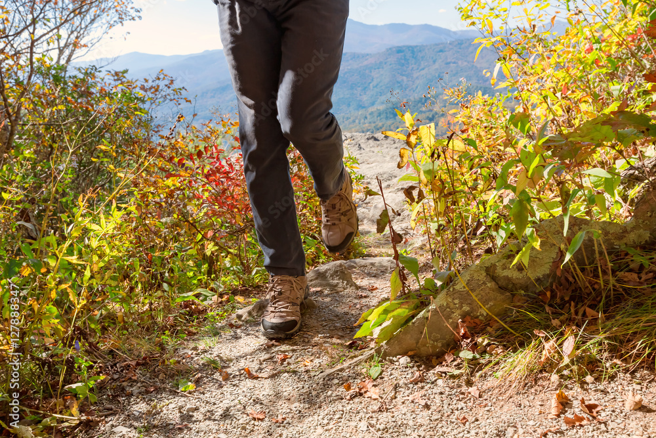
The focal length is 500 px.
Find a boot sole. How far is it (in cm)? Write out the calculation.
Position in the image: (286, 333)
Endpoints: (268, 338), (309, 297)
Apparent span = √((309 − 268)² + (338 − 297)²) = 58 px
Real span ≈ 15.4 cm
Distance from the camera = focal length × real span / apparent span = 500 × 15.4 / 58 = 132.8 cm
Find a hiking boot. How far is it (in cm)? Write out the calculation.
Position in the image: (340, 219)
Endpoints: (334, 252), (345, 169)
Apparent span = √((345 − 334)² + (252 − 169)²) = 84 px
Real span ≈ 25.2 cm
Distance from the camera = focal length × real span / apparent span = 500 × 25.2 / 84 = 150.0 cm
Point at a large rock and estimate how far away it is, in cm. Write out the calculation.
Position in the image: (332, 278)
Endpoints: (307, 276), (359, 286)
Apparent span = √((359 − 307)² + (286 − 276)²) = 53 px
Real span ≈ 18.1 cm
Distance from the camera = focal length × real span / apparent span = 500 × 18.1 / 53 = 170.8 cm
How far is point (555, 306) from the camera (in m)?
1.09
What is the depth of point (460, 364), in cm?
108.1
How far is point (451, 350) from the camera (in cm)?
112.6
